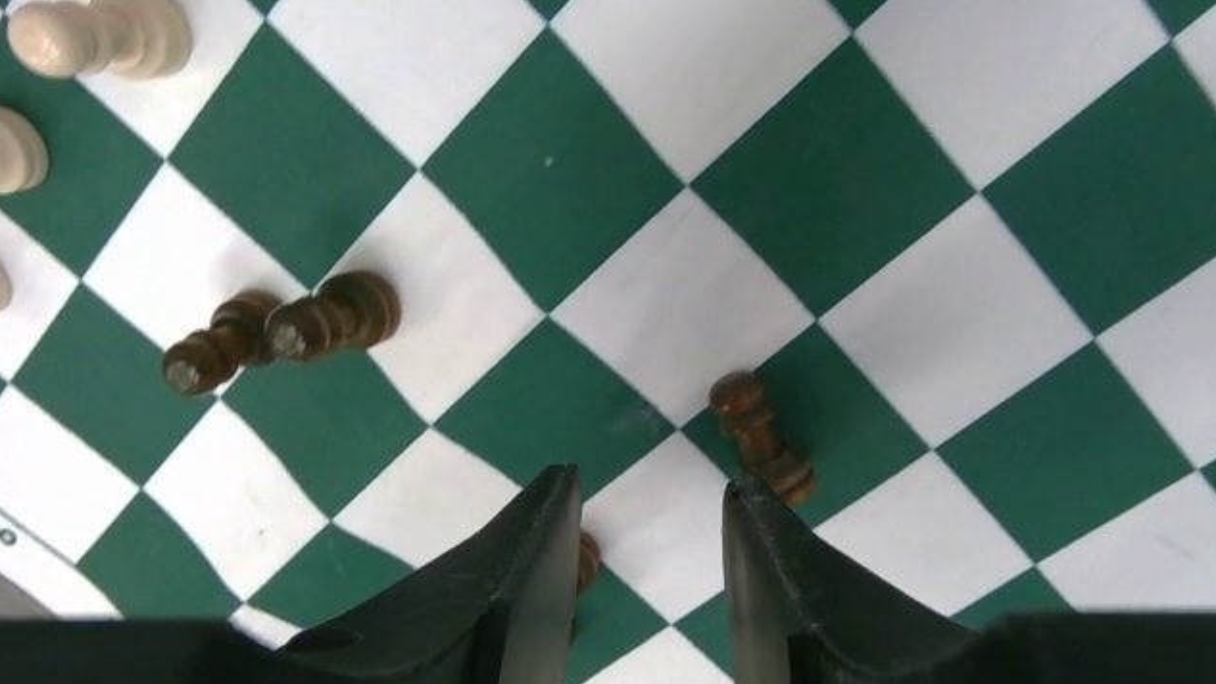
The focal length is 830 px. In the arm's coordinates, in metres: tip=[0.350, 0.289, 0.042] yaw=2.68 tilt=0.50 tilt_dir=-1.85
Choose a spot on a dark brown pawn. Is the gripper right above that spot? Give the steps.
Dark brown pawn: at (742, 408)
Where the gripper would land: (660, 416)
Error right in the image ≈ 0.017 m
Error up in the image ≈ 0.006 m
Image right, in the arm's axes = (cos(yaw), sin(yaw)) = (cos(2.68), sin(2.68)) = (-0.895, 0.445)
Image up, in the arm's axes = (-sin(yaw), cos(yaw)) = (-0.445, -0.895)
Move = error right × image right + error up × image up = 0.017 × (-0.895, 0.445) + 0.006 × (-0.445, -0.895) = (-0.018, 0.002) m
Target = tip + move = (0.350, 0.289) + (-0.018, 0.002) = (0.332, 0.291) m
Length of the move = √((-0.018)² + 0.002²) = 0.018 m
Lined up (within 0.02 m)? 0.018 < 0.02, so yes
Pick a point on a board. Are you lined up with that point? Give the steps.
Board: at (969, 166)
Where the gripper would land: (660, 416)
Error right in the image ≈ 0.056 m
Error up in the image ≈ 0.052 m
Image right, in the arm's axes = (cos(yaw), sin(yaw)) = (cos(2.68), sin(2.68)) = (-0.895, 0.445)
Image up, in the arm's axes = (-sin(yaw), cos(yaw)) = (-0.445, -0.895)
Move = error right × image right + error up × image up = 0.056 × (-0.895, 0.445) + 0.052 × (-0.445, -0.895) = (-0.073, -0.022) m
Target = tip + move = (0.350, 0.289) + (-0.073, -0.022) = (0.277, 0.267) m
Length of the move = √((-0.073)² + (-0.022)²) = 0.076 m
Lined up (within 0.02 m)? 0.076 ≥ 0.02, so no
